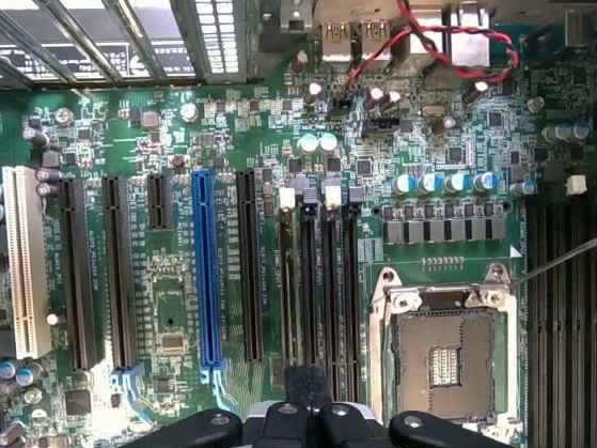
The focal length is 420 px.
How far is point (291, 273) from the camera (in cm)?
20.6
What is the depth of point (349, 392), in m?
0.209
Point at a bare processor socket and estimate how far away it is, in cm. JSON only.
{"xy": [445, 357], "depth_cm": 21.2}
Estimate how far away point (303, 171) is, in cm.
20.5
